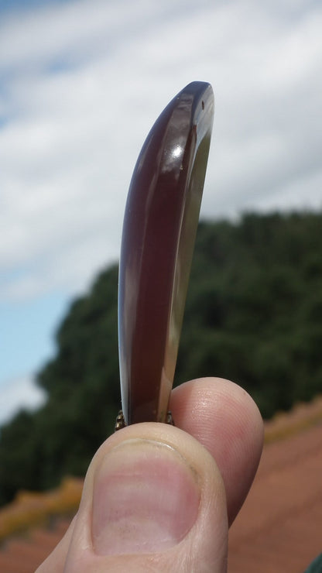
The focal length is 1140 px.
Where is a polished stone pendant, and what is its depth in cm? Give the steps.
Position in the image: (159, 251)
Edge pixels: (134, 423), (190, 84)
Apparent span = sqrt((190 - 134)^2 + (423 - 84)^2) = 344 px
True span ≈ 4.6 cm
Distance from the camera = focal length * true span / apparent span = 1140 * 4.6 / 344 = 15.2 cm
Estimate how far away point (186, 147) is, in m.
0.151
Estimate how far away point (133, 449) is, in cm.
15.1
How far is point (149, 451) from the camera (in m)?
0.150
